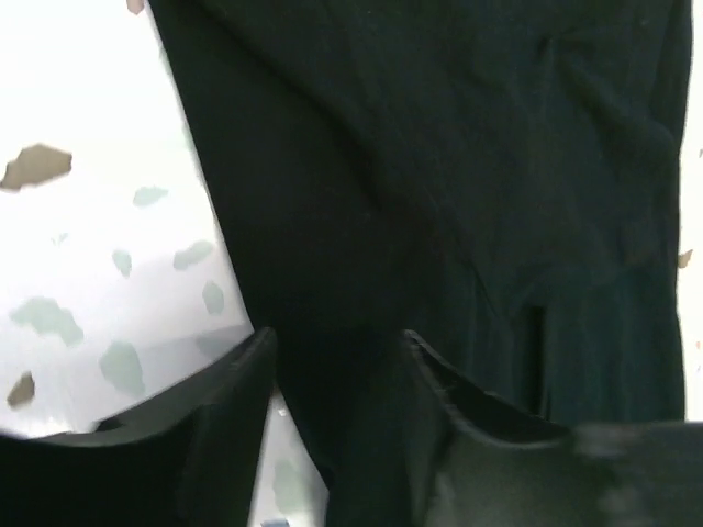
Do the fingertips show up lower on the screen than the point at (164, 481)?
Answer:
no
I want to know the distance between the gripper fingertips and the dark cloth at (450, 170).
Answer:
9.1 centimetres
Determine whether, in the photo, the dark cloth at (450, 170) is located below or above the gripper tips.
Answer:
above
